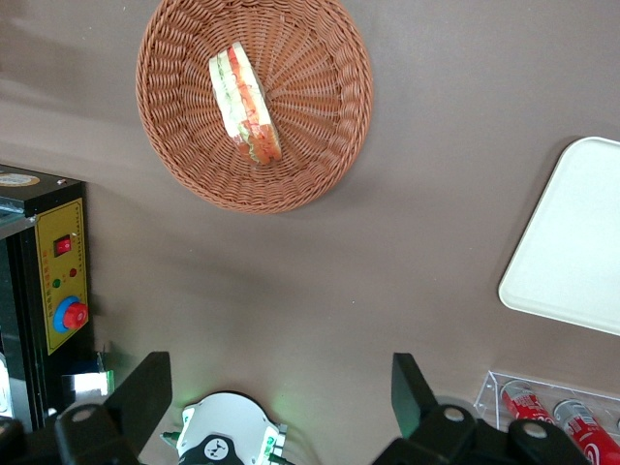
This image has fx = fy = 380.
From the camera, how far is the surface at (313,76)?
That's 48.6 cm.
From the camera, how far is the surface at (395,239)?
That's 56.8 cm.
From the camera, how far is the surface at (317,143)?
That's 51.6 cm.
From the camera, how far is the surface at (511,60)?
That's 46.7 cm.
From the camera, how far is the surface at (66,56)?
That's 51.9 cm.
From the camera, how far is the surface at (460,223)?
That's 55.0 cm.
